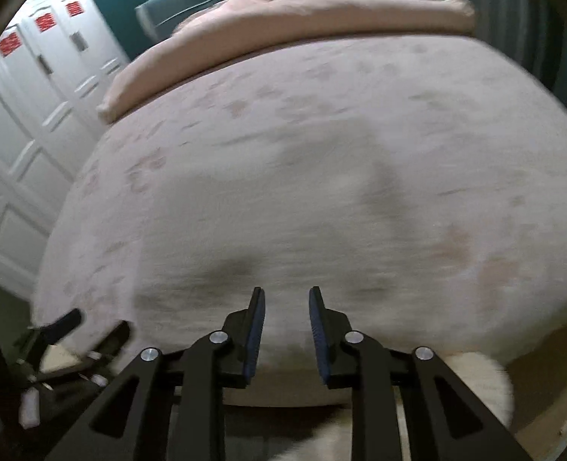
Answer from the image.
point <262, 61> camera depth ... 54.1 centimeters
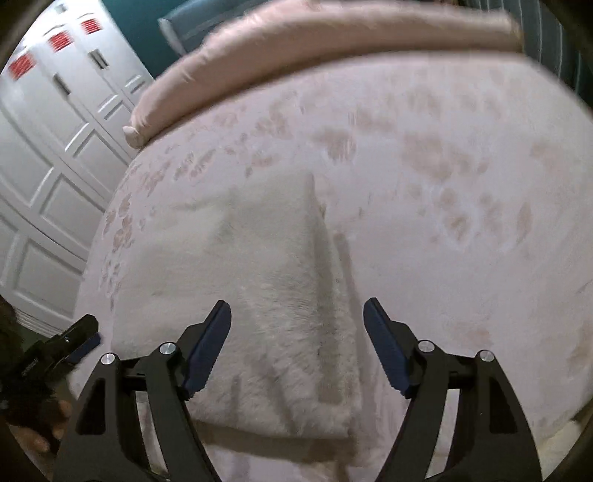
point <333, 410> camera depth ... 13.9 centimeters
